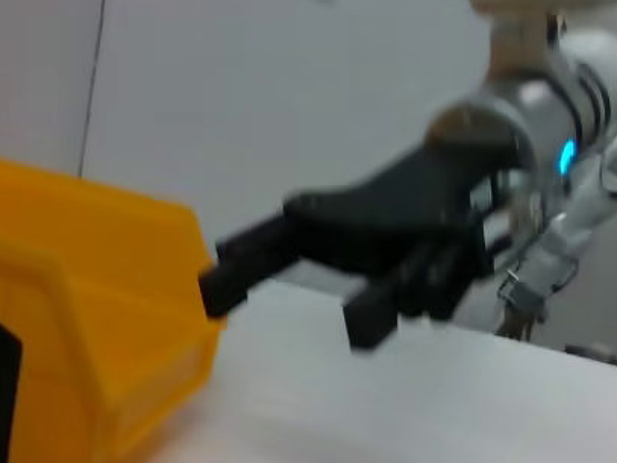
Find the depth of pixel column 191, row 372. Approximately 19 inches.
depth of pixel column 111, row 404 16 inches.
Tell me the distance from the viewpoint to pixel column 308, row 28. It's about 31 inches away.
Range to pixel column 67, row 395? It's roughly 16 inches from the lens.
Is pixel column 581, row 308 farther from the camera than pixel column 37, row 266? Reply YES or NO. YES
